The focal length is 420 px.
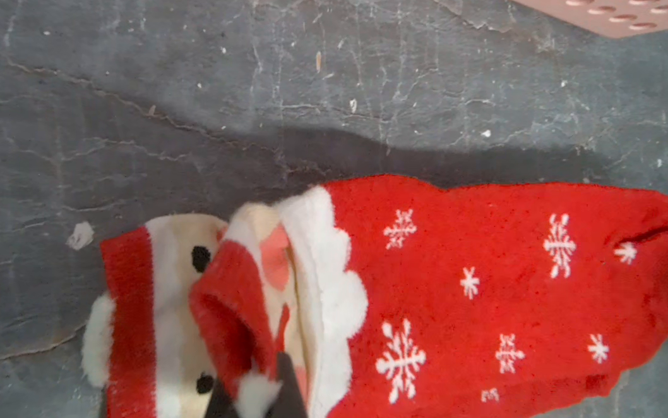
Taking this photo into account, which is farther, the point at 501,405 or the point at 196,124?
the point at 501,405

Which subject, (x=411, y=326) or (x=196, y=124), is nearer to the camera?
(x=196, y=124)

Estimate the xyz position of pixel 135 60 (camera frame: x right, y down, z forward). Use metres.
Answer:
(-0.063, -0.044, 0.122)

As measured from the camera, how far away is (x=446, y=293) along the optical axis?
171 mm

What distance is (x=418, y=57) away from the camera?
0.181 metres

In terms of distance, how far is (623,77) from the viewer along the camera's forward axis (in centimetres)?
25.6

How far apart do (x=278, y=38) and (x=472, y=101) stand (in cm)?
9.6

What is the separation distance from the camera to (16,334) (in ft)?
0.372

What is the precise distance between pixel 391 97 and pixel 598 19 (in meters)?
0.111

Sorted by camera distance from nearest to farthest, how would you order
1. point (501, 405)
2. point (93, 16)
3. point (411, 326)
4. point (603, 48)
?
point (93, 16) → point (411, 326) → point (501, 405) → point (603, 48)

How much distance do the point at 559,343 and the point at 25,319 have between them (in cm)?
19.5

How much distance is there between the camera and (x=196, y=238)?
129 mm

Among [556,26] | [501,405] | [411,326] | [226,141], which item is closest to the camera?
[226,141]

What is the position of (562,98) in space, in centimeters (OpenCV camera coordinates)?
(11.0, -5.3, 23.0)

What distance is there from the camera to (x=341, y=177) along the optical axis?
0.549ft

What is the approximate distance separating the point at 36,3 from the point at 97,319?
0.091m

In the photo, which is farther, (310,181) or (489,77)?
(489,77)

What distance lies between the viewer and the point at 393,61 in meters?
0.175

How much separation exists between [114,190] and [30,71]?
1.62 inches

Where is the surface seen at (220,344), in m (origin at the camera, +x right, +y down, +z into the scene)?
(-0.024, 0.025, 0.088)

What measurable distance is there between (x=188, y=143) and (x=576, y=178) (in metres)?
0.197

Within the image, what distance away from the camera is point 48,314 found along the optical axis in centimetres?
11.7

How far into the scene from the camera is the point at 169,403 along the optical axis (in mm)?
127
